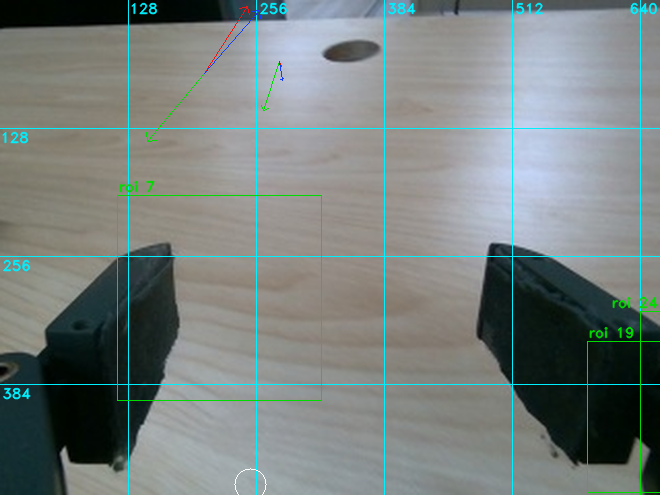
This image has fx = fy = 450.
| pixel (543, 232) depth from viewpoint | 21.3cm |
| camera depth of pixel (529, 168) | 24.7cm |
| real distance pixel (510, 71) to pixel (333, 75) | 12.9cm |
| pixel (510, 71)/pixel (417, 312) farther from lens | pixel (510, 71) |
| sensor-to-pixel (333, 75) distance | 35.6cm |
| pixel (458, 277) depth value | 19.7cm |
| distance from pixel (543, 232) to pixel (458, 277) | 4.9cm |
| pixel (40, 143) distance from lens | 32.5cm |
